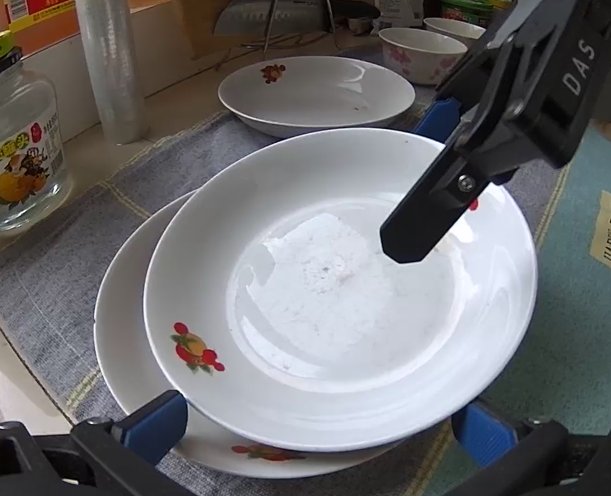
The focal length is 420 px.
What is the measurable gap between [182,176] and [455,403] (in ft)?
0.872

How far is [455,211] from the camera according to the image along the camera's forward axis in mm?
127

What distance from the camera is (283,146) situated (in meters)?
0.224

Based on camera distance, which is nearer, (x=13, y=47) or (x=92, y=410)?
(x=92, y=410)

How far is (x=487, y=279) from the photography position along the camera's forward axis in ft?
0.541

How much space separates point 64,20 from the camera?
0.319 m

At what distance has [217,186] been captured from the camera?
20.7 centimetres

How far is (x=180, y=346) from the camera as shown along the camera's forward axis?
0.160 meters

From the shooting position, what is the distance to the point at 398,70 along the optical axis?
456 mm

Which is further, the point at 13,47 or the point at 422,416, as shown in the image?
the point at 13,47

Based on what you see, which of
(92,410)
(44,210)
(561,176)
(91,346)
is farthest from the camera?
(561,176)

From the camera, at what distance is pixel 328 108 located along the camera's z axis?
0.396m

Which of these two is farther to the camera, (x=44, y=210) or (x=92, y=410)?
(x=44, y=210)

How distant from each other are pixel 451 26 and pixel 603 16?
0.570 meters

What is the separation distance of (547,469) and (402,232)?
0.088 metres

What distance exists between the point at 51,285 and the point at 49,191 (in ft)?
0.324

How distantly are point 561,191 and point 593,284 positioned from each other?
0.113 metres

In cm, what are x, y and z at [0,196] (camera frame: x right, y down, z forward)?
(-22.9, -4.6, 25.0)

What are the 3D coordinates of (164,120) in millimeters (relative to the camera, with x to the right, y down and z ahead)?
(-145, -135, 399)

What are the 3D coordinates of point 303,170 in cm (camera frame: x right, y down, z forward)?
(-0.1, -4.2, 22.4)

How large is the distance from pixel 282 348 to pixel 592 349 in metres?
0.184

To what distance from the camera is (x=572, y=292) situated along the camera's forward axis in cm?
23.2

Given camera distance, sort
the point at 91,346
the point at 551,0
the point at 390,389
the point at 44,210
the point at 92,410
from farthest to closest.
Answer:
1. the point at 44,210
2. the point at 91,346
3. the point at 92,410
4. the point at 390,389
5. the point at 551,0
